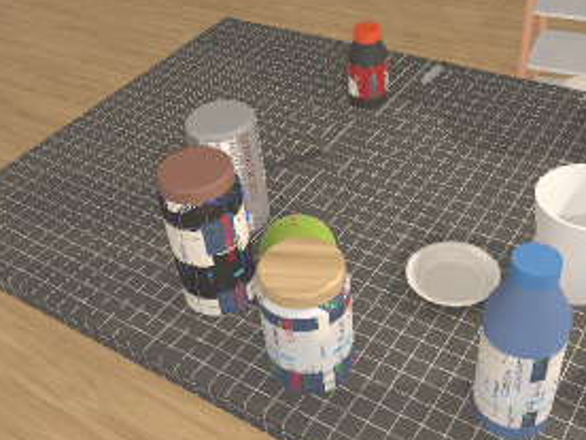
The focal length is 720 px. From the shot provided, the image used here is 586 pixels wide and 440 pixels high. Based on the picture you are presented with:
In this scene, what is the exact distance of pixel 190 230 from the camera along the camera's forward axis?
0.57 metres

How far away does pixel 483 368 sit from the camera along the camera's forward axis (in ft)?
1.62

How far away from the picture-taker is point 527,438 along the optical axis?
0.52 meters

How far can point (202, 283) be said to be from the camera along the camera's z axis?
23.81 inches

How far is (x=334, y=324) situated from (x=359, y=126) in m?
0.38

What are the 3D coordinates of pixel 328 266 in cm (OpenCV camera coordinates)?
(2.5, 3.3, 50.9)

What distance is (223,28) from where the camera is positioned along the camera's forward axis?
108.5 centimetres

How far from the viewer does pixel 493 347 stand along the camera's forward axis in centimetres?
46.9

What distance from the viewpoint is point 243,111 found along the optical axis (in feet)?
2.18

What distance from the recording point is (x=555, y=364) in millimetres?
468

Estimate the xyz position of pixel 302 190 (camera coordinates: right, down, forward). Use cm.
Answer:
(1.0, -3.1, 76.5)
